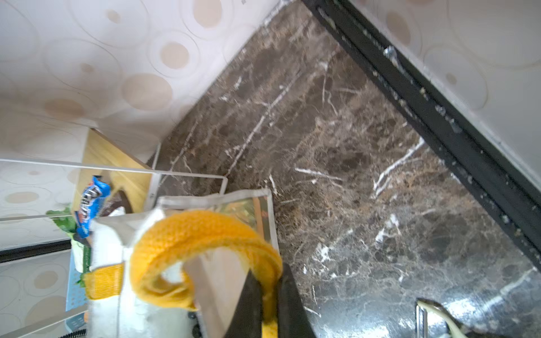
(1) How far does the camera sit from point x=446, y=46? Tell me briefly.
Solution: The range from the camera to point x=446, y=46 is 23.9 centimeters.
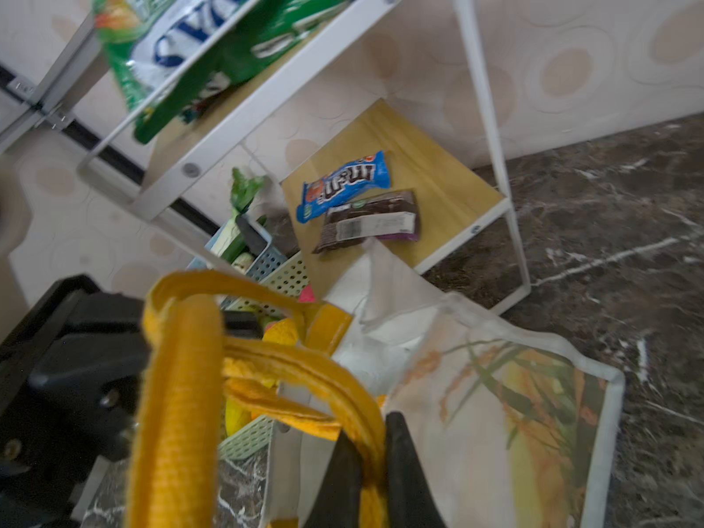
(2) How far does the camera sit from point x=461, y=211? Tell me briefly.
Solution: The range from the camera to point x=461, y=211 is 26.0 centimeters.
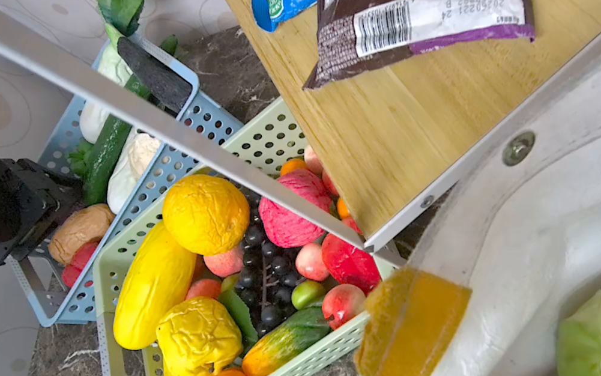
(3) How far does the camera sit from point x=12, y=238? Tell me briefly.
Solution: The range from the camera to point x=12, y=238 is 52.0 centimeters.
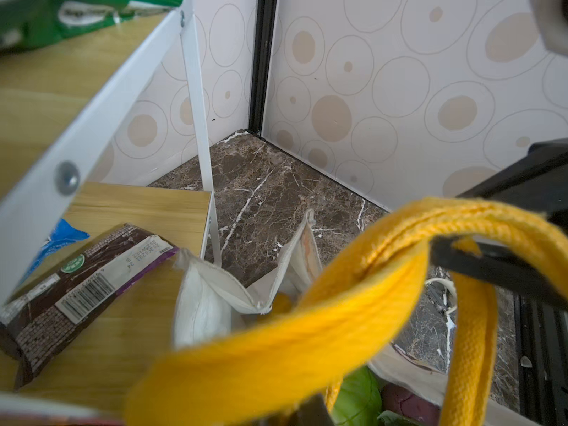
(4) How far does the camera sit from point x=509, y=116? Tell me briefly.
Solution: The range from the camera to point x=509, y=116 is 41.2 centimeters.
